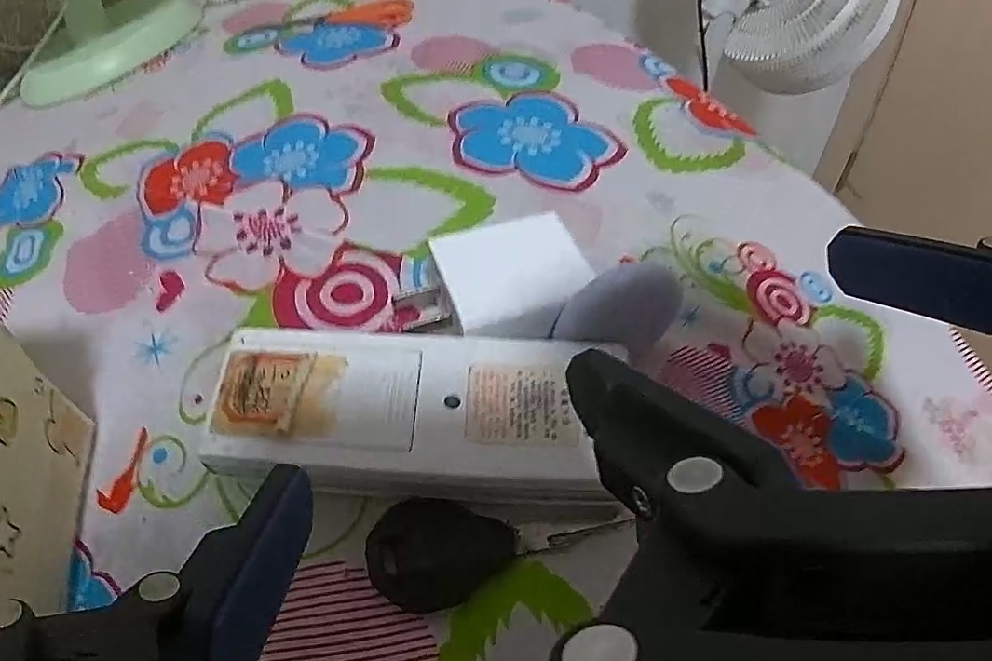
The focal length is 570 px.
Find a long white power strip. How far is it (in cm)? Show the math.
Pixel: (390, 411)
Edges: (402, 493), (409, 334)
Span in pixels = sqrt((409 - 402)^2 + (493 - 334)^2) = 159 px
Actual span ≈ 4.5 cm
Distance from the camera = focal length * actual span / span in pixels = 570 * 4.5 / 159 = 16.1 cm
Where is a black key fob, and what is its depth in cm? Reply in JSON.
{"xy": [441, 555], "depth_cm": 13.9}
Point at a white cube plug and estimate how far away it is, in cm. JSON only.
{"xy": [511, 280], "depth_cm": 17.1}
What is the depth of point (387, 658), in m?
0.127
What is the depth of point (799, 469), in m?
0.154
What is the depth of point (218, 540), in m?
0.085
